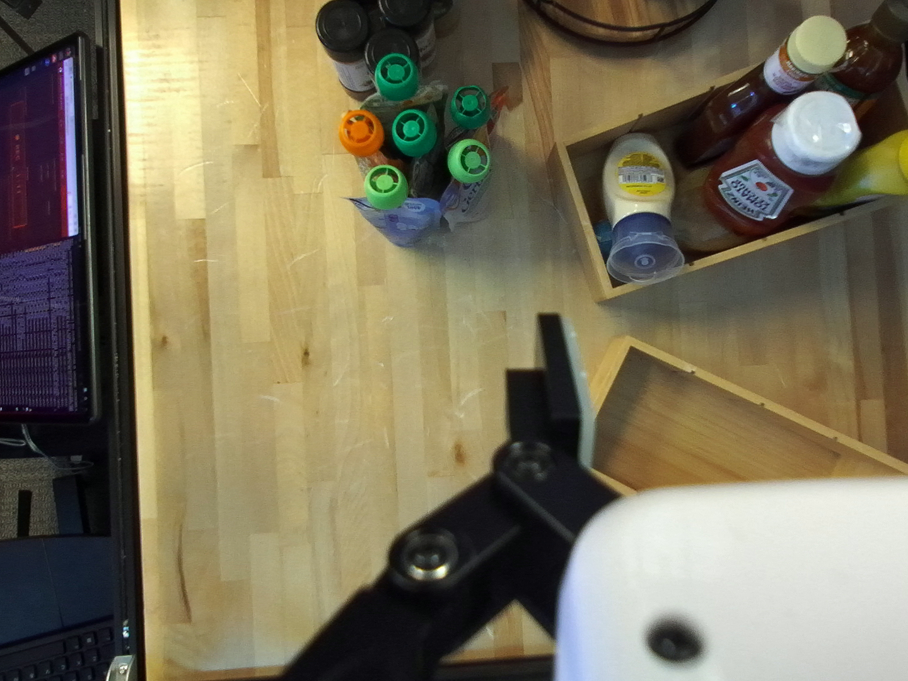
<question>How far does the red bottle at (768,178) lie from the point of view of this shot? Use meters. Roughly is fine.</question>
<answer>It's about 0.50 meters away.</answer>
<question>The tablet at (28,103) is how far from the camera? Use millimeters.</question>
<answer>Roughly 648 millimeters from the viewpoint.</answer>
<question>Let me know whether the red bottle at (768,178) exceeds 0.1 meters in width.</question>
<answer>No.</answer>
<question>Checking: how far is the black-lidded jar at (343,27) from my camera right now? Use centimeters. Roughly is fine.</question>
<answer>Depth: 53 centimeters.</answer>
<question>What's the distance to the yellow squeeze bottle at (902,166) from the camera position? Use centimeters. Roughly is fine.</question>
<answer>47 centimeters from the camera.</answer>
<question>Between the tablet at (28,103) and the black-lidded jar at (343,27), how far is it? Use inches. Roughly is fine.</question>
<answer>Looks like 14 inches.</answer>
